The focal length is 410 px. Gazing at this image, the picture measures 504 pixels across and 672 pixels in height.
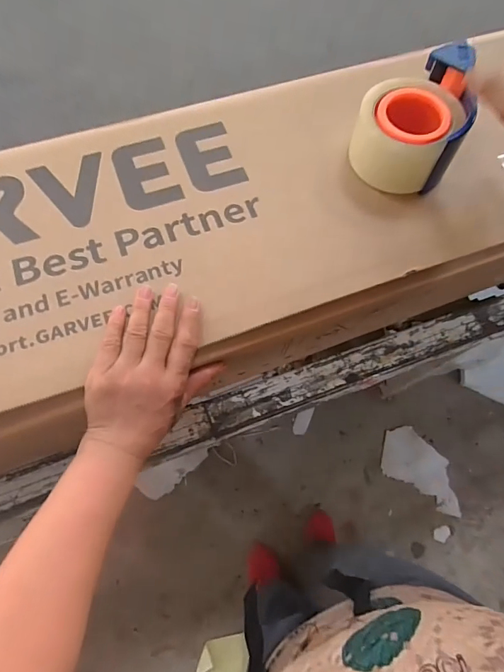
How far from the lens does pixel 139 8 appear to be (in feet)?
2.211

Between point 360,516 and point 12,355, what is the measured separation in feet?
3.819

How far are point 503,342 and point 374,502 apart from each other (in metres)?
0.690

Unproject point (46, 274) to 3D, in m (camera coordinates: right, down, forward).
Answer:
(-0.196, -0.058, 0.392)

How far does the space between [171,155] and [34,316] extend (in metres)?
0.225

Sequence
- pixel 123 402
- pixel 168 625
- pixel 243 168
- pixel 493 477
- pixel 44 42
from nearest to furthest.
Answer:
pixel 123 402 < pixel 243 168 < pixel 44 42 < pixel 168 625 < pixel 493 477

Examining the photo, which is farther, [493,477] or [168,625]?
[493,477]

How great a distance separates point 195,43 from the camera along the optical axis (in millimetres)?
708

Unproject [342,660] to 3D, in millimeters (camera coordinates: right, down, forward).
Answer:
(53, 191, 243)

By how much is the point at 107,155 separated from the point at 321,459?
1.103 metres

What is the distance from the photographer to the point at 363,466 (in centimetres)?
130.7

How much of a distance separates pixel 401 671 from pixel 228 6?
88.7cm

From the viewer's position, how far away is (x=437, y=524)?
125.3 cm

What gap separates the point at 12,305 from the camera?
37.7 centimetres

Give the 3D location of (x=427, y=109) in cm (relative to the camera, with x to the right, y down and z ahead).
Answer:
(17.4, -22.6, 41.0)

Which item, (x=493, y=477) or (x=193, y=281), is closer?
(x=193, y=281)

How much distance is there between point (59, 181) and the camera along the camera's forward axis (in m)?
0.433

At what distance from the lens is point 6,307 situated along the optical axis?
0.376m

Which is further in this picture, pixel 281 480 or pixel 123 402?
pixel 281 480

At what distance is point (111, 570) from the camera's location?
117.1 centimetres

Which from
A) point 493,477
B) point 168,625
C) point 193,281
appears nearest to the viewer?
point 193,281

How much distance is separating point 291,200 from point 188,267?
0.432 ft

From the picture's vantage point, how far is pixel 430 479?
1.299 m
